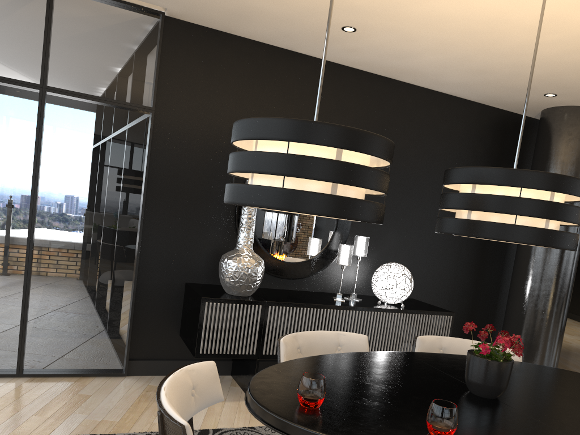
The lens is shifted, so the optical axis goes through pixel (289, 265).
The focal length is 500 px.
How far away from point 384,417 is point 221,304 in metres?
2.00

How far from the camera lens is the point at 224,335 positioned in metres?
3.56

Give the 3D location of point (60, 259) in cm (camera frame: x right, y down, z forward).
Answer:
(-166, -5, 362)

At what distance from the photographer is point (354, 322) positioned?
13.0ft

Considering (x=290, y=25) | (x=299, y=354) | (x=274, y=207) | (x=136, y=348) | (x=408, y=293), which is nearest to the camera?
(x=274, y=207)

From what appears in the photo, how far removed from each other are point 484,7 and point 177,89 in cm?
217

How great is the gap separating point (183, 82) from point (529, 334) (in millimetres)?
3829

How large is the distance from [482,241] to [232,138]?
4.15 meters

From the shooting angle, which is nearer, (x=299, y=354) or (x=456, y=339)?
(x=299, y=354)

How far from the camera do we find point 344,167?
1.43 meters

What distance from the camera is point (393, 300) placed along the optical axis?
13.7ft

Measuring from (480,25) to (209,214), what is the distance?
7.57 ft

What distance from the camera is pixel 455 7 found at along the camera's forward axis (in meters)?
2.93

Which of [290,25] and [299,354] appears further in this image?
[290,25]

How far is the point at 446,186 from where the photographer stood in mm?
2171

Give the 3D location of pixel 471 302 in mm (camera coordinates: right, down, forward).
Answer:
(1882, 381, 5183)

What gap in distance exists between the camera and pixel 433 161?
15.6 feet

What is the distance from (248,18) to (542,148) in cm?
302

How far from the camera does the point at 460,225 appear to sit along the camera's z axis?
190 cm

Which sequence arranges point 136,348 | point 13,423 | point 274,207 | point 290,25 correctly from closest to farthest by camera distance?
point 274,207 < point 13,423 < point 290,25 < point 136,348

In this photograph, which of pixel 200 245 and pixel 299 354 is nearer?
pixel 299 354

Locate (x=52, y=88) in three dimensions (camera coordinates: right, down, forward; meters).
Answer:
(-1.61, -1.20, 3.40)

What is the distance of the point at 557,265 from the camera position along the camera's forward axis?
466cm
